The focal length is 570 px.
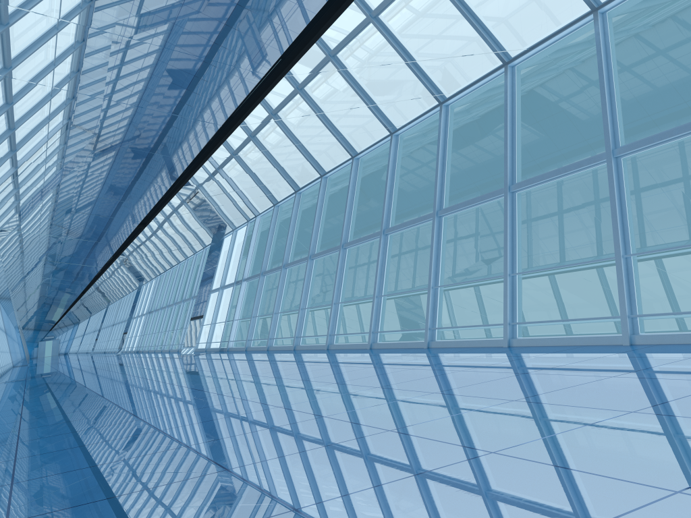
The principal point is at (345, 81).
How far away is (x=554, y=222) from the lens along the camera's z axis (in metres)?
48.3

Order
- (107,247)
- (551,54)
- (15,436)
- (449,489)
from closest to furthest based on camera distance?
(449,489) → (15,436) → (107,247) → (551,54)

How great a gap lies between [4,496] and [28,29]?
478 centimetres

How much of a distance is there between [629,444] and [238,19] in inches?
189

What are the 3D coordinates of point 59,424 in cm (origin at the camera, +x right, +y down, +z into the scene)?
(-288, 345, 574)

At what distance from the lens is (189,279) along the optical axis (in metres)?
29.0

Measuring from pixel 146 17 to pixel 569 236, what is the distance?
49106 millimetres

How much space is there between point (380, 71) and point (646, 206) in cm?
5204

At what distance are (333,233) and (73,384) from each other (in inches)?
1025

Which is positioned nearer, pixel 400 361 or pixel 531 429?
pixel 531 429

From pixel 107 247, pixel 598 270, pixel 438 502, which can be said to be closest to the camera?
pixel 438 502

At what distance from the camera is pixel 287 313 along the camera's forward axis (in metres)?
33.3

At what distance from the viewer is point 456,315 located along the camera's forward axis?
39.5 meters

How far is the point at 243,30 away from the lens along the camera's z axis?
6.23 metres

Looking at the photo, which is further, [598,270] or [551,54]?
[551,54]

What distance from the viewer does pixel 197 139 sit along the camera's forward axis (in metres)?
9.38

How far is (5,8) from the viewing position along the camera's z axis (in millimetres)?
6128

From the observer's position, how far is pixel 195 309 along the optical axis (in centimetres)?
2125

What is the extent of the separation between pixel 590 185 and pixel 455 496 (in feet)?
177

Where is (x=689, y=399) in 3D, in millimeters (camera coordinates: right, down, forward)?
(1986, 1842, 3301)

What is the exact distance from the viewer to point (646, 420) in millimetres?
2949

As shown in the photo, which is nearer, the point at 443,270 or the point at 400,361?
the point at 400,361

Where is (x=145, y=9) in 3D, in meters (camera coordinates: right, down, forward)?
(-2.10, -0.75, 5.99)
